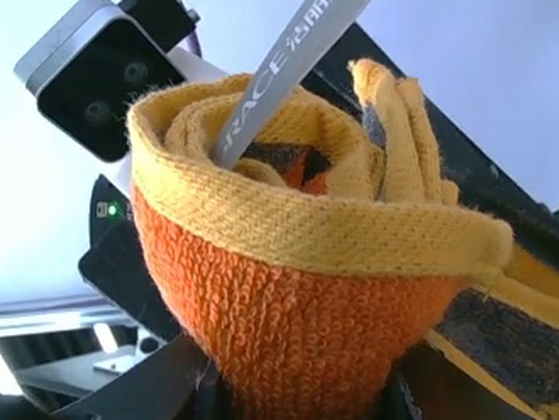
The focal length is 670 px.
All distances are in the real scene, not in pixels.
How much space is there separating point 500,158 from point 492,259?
0.696 m

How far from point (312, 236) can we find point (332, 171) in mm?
32

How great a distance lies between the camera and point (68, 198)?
0.801 meters

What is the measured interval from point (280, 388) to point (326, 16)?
5.8 cm

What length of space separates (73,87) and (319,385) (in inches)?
6.02

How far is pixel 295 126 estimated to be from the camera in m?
0.117

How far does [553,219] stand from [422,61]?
21.49 inches

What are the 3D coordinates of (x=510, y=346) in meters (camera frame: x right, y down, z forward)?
(0.046, 0.027, 0.129)

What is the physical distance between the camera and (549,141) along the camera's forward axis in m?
0.727

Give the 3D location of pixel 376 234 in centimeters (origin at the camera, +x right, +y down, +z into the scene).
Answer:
(1.2, 0.3, 8.2)

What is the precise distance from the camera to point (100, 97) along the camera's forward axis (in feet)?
0.716

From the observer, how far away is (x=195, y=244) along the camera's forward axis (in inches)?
3.48

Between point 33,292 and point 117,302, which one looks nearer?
point 117,302

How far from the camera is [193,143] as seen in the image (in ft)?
0.328

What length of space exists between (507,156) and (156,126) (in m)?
0.700

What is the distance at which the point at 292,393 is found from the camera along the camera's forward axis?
9.1cm

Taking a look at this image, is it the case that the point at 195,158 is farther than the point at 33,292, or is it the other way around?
the point at 33,292

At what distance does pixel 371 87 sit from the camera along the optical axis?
129 millimetres

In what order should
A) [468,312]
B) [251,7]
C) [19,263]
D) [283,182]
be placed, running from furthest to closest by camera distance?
[19,263] > [251,7] > [468,312] > [283,182]

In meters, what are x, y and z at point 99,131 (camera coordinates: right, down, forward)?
(-0.060, -0.026, 0.223)

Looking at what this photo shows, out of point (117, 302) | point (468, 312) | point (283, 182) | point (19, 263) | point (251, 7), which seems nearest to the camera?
point (283, 182)

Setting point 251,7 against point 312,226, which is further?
point 251,7

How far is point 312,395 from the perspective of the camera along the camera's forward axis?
0.091 m
